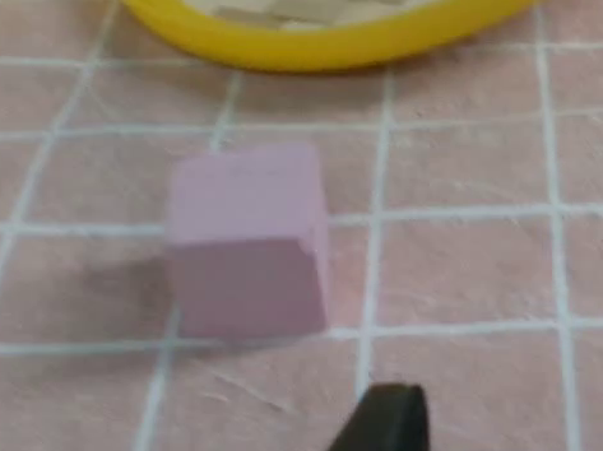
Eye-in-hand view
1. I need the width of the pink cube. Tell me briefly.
About 3.4 cm.
